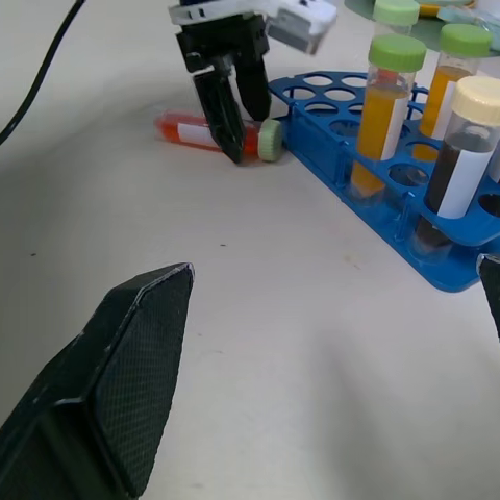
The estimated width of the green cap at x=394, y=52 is 3 cm.
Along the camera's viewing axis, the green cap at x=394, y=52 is 25 cm out.
